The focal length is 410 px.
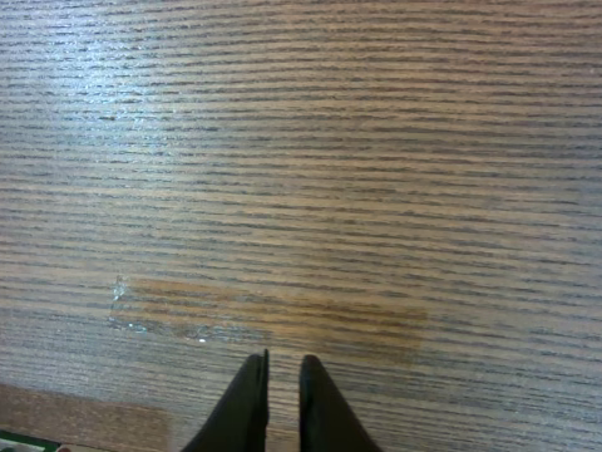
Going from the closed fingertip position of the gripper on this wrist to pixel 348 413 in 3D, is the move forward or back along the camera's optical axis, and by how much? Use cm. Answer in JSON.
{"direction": "back", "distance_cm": 2.9}

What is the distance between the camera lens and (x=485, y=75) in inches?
3.79

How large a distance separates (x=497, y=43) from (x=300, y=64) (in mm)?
46

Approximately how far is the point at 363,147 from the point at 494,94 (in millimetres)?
33

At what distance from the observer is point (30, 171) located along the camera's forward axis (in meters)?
0.115

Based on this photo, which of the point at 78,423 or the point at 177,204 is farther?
the point at 78,423

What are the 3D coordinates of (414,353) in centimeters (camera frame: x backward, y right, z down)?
(-11.2, 3.1, 3.5)

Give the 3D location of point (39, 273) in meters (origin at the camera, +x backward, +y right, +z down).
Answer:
(-0.121, -0.081, 0.015)

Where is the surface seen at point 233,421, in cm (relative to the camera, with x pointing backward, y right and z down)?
(-6.3, -1.0, 3.0)

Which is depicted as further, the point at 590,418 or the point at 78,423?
the point at 78,423

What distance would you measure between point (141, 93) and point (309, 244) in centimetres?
6.0

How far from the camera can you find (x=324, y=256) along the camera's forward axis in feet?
0.359

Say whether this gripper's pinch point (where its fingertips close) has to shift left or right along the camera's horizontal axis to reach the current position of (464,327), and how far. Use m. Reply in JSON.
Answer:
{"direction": "right", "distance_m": 0.047}

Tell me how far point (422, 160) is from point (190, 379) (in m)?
0.092

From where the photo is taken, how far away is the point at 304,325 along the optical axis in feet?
0.374

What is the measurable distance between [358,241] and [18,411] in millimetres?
129

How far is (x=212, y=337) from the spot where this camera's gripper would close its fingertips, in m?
0.032

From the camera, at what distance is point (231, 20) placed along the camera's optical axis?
0.100m

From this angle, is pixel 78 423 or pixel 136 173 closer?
pixel 136 173

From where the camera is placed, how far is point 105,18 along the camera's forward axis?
0.339 ft

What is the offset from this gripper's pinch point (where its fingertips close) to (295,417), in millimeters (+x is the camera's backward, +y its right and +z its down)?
(-26, 3, 22)

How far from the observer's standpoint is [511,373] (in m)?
0.110

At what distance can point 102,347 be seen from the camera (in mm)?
124

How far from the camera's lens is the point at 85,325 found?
0.123 metres

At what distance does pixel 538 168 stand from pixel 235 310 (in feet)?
0.283
